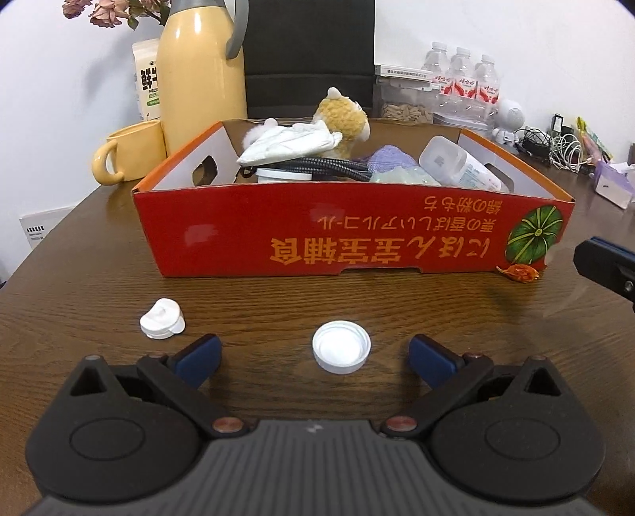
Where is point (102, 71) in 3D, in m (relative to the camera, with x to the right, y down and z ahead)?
(-0.535, -0.486, 0.473)

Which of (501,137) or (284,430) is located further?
(501,137)

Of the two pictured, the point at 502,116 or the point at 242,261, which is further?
the point at 502,116

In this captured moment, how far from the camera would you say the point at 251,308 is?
181 millimetres

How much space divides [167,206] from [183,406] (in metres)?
0.132

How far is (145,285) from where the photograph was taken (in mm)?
196

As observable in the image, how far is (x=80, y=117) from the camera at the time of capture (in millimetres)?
536

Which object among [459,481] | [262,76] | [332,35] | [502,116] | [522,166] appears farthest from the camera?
[502,116]

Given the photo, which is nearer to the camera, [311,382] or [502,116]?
[311,382]

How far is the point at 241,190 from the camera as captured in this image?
15.7 cm

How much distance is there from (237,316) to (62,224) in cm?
32.0

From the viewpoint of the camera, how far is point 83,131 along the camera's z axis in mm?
561

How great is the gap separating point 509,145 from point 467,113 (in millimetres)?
152

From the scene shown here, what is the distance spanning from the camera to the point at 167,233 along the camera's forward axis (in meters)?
0.174

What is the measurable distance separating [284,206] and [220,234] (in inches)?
1.77

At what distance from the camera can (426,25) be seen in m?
0.457

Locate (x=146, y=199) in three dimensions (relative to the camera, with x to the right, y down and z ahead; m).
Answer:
(-0.103, -0.040, 0.157)

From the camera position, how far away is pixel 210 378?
141mm

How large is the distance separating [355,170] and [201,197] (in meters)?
0.117

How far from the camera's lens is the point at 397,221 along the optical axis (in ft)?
0.571

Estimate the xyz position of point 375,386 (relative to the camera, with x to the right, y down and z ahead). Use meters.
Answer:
(0.030, 0.061, 0.138)

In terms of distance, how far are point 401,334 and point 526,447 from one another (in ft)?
0.403

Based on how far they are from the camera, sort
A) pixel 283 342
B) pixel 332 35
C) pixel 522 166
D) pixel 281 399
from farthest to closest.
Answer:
pixel 332 35, pixel 522 166, pixel 283 342, pixel 281 399
